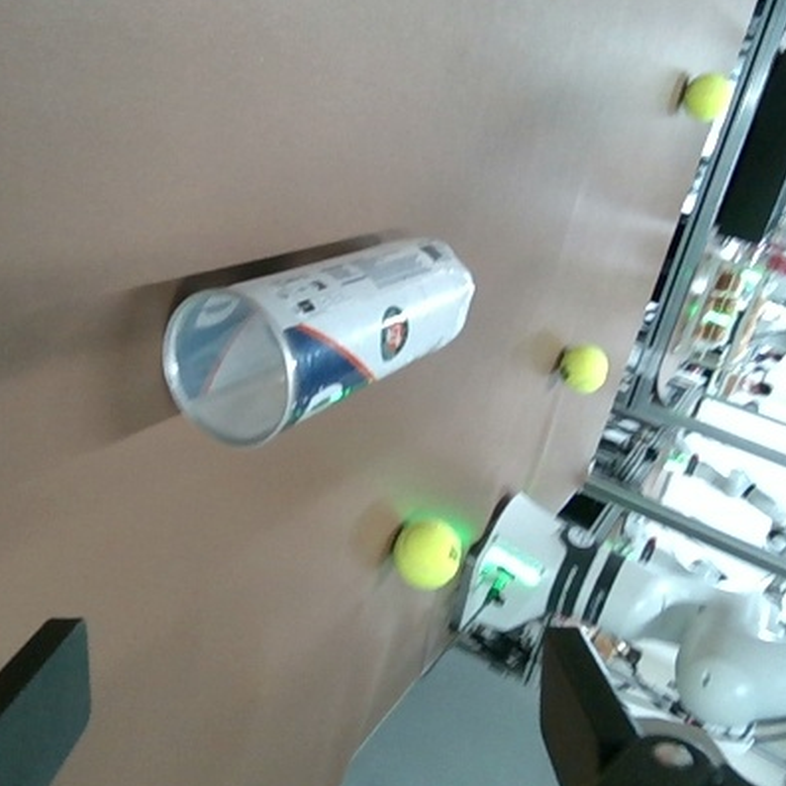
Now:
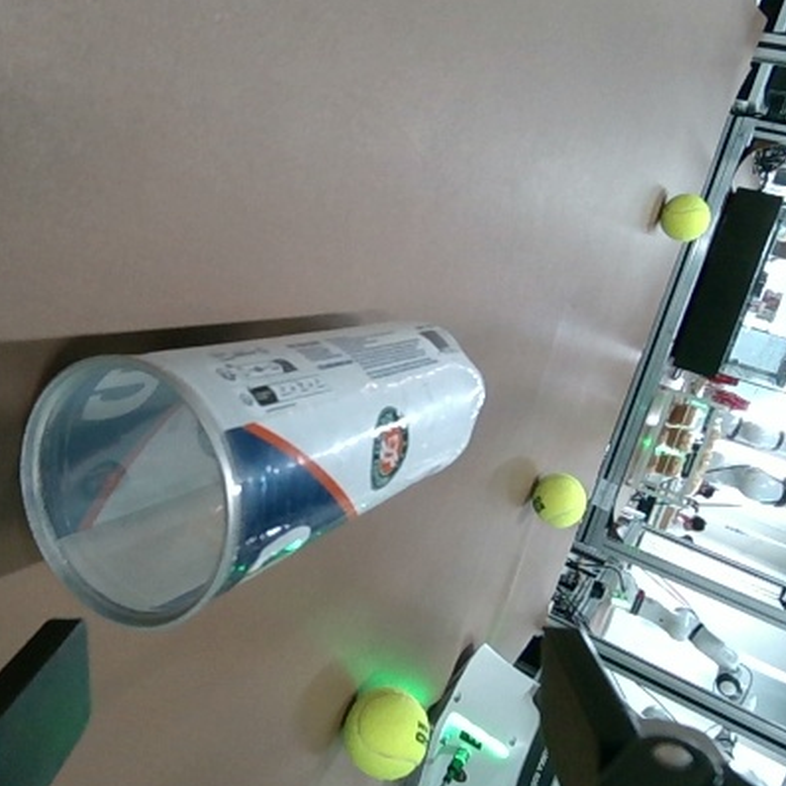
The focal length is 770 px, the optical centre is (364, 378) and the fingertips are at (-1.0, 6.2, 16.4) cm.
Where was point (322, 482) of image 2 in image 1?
[347, 359]
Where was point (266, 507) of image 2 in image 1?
[311, 376]
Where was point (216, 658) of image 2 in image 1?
[290, 484]
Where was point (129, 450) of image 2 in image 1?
[225, 344]
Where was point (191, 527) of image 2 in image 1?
[266, 390]
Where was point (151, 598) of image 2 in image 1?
[244, 432]
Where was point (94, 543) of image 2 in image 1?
[210, 401]
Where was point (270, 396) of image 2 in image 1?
[310, 306]
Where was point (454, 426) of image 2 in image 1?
[446, 315]
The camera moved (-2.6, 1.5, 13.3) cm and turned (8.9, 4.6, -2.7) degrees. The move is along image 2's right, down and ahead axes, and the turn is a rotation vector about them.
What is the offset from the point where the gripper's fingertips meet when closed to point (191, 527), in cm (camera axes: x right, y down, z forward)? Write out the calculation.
In image 1: (266, 390)
Lens distortion: small, but there's too little parallax to triangulate reliably
Depth by eye: about 22.1 cm
Right of the camera = (x - centre x) * depth / focal length = (191 - 364) * 22.1 / 770 = -5.0 cm
Down from the camera = (y - centre y) * depth / focal length = (527 - 378) * 22.1 / 770 = 4.3 cm
Offset = (right, down, depth) - fingertips = (-5.0, 4.3, 22.1) - (-1.0, 6.2, 16.4) = (-4.0, -1.9, 5.7) cm
Would the fingertips close on that exact spot? no
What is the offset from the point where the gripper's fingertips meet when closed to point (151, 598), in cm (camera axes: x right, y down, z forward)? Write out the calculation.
In image 1: (244, 432)
Lens distortion: small
Corrected for the turn = (244, 432) rotated by (-8.9, -4.6, 2.7) degrees = (171, 549)
Parallax in y = 549 - 598 = -49 px
Pixels from centre = 549 - 378 = 171 px
Depth = (focal length * move down - pixels from centre * move ahead) / parallax = (770 * 1.5 - 171 * 13.3) / (-49) = (1155 - 2274.3) / (-49) = -1119.3 / (-49) = 22.8 cm
Right of the camera = (x - centre x) * depth / focal length = (151 - 364) * 22.8 / 770 = -6.3 cm
Down from the camera = (y - centre y) * depth / focal length = (598 - 378) * 22.8 / 770 = 6.5 cm
Offset = (right, down, depth) - fingertips = (-6.3, 6.5, 22.8) - (-1.0, 6.2, 16.4) = (-5.3, 0.3, 6.4) cm
Would the fingertips close on that exact spot? no
